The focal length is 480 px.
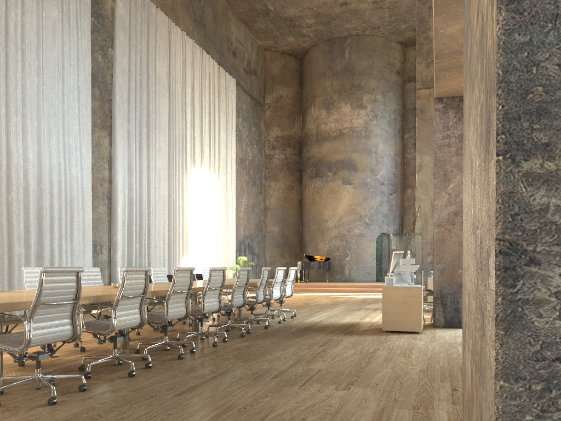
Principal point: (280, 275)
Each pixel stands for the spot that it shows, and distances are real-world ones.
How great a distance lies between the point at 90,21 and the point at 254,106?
11291 millimetres

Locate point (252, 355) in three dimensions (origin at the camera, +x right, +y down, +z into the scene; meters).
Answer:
(-0.32, 0.92, 5.56)

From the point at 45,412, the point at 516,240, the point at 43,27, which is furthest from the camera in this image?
the point at 43,27

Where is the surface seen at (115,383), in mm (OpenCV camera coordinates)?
(-1443, 946, 4207)

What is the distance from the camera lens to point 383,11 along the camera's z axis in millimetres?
19869

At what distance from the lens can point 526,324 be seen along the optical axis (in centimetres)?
77

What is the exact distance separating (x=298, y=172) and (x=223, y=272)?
18687mm

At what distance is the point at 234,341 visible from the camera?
6646 mm

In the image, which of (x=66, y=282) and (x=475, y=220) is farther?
(x=66, y=282)

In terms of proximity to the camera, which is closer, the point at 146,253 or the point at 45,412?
the point at 45,412

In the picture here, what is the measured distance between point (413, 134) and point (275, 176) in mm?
6891

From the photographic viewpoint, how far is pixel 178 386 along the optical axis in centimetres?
410

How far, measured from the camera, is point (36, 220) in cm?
997

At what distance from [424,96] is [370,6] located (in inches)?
284

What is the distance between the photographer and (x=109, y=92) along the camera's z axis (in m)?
12.4

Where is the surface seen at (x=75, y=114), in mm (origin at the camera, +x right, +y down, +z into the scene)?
(-4691, -3674, 11007)

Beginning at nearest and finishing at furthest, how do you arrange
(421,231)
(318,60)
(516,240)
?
(516,240), (421,231), (318,60)

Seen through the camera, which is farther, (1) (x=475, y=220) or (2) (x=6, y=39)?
(2) (x=6, y=39)

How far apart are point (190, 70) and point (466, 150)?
53.3 feet

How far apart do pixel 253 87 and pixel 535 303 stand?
75.6ft

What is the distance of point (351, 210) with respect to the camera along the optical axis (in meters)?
22.0

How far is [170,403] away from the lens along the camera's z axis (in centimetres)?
359

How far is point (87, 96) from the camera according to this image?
11.4 meters
